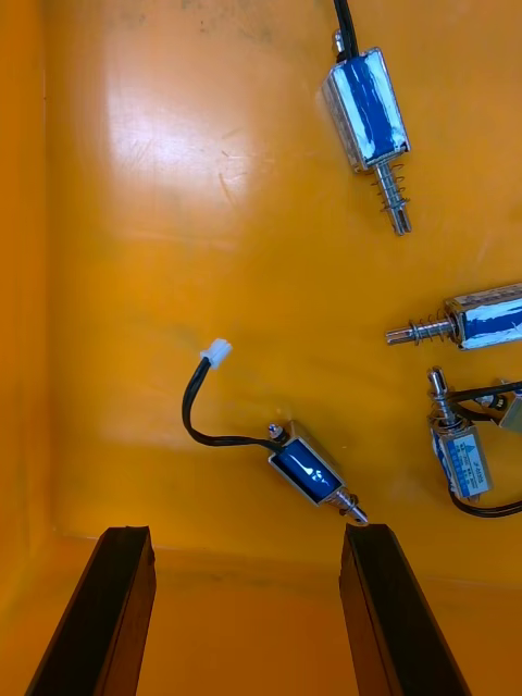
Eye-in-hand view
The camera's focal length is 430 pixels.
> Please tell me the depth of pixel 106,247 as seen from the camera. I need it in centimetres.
around 15.0 centimetres
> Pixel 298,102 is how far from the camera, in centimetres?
around 13.4 centimetres
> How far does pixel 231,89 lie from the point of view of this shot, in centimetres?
around 13.4 centimetres
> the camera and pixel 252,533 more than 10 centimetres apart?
yes
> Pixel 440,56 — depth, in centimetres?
around 12.9 centimetres
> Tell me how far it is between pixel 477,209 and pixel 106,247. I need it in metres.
around 0.128 metres
